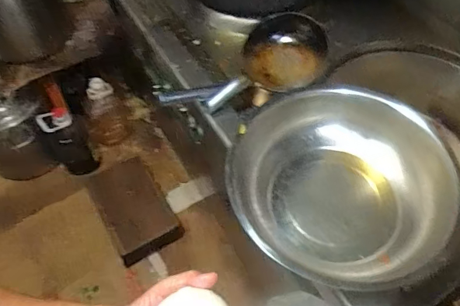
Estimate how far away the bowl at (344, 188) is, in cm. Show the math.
Edge pixels: (226, 189), (459, 189)
Actual span ≈ 46.8 cm
Apparent span = 459 - 226 = 233 px
Focal length ≈ 420 px
Distance from the camera = focal length · actual span / apparent span = 420 · 46.8 / 233 = 84.4 cm
